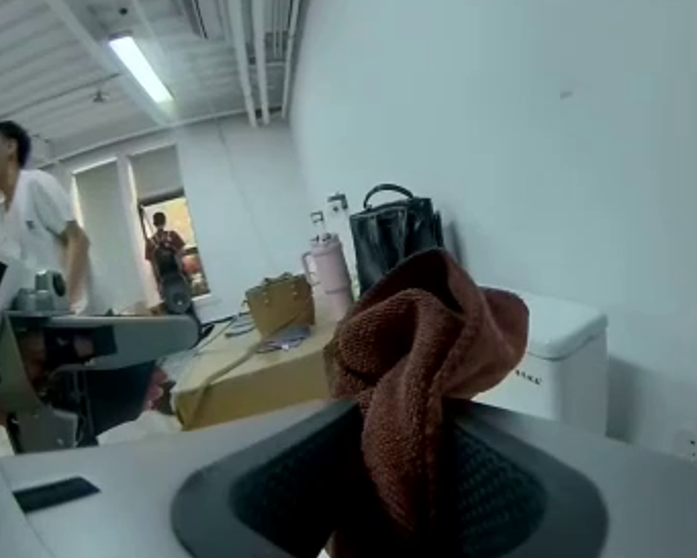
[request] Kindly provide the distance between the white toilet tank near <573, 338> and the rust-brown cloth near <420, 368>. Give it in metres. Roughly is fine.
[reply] 0.3 m
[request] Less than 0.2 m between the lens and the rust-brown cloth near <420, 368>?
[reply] Yes
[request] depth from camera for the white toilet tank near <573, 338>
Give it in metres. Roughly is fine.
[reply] 0.3 m
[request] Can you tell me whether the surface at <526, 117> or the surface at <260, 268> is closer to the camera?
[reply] The surface at <526, 117>
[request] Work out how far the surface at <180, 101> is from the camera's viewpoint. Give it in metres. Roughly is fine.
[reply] 3.2 m
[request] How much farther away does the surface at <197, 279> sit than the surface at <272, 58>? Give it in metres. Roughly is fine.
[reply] 1.4 m
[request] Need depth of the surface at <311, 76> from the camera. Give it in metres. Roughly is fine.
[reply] 2.0 m
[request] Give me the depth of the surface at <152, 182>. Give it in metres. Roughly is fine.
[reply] 3.6 m
